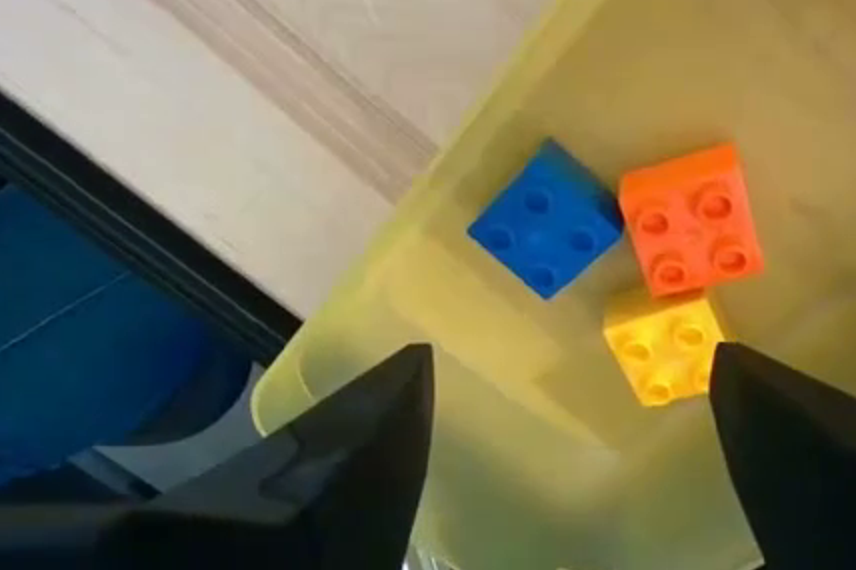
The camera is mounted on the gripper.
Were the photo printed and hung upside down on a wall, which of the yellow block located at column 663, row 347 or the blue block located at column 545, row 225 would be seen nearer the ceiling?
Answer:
The yellow block
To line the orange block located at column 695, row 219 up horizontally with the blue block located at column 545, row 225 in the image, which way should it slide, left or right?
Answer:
Left
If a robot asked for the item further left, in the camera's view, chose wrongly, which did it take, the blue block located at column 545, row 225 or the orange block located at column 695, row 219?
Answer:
The orange block
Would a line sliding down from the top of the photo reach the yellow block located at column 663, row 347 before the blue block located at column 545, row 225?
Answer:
No
